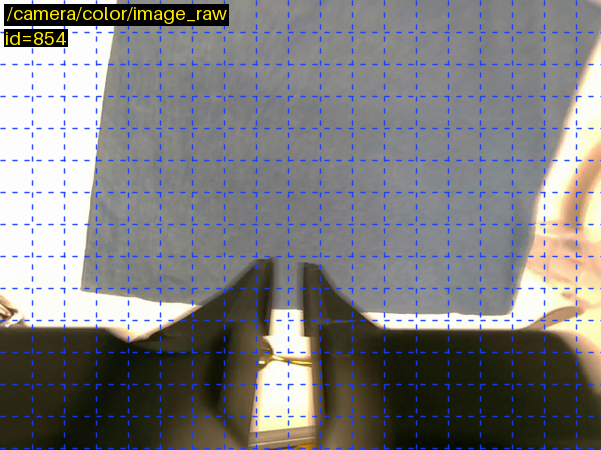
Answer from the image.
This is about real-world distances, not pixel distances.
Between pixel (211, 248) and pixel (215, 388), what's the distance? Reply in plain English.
Best guess: 25.8 centimeters.
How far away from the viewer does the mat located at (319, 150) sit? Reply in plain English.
33.2 centimeters.
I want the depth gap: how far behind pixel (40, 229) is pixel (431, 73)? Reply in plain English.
It's 6.5 centimeters deeper.
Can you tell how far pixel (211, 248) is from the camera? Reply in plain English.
Pixel (211, 248) sits about 32.5 centimeters away.
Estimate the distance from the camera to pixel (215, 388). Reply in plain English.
7.6 centimeters from the camera.
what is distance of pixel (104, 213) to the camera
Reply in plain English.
Roughly 28.7 centimeters from the viewpoint.
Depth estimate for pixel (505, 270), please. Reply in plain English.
Somewhere near 44.7 centimeters.
